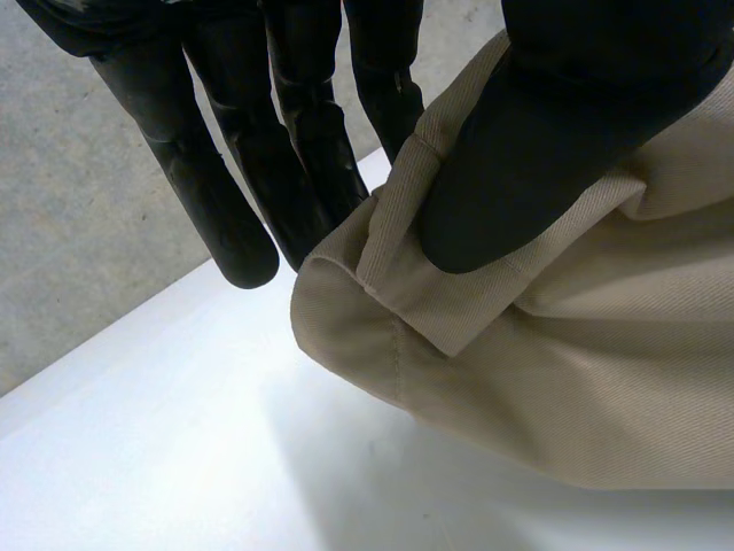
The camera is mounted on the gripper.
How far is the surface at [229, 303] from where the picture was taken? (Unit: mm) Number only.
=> 483
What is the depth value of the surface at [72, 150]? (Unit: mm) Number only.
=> 565
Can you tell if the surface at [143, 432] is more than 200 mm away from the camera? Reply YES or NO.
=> YES
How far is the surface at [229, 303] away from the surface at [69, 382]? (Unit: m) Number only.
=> 0.221
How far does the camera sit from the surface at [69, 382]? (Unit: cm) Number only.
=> 51.6
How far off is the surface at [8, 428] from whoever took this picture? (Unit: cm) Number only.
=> 48.9
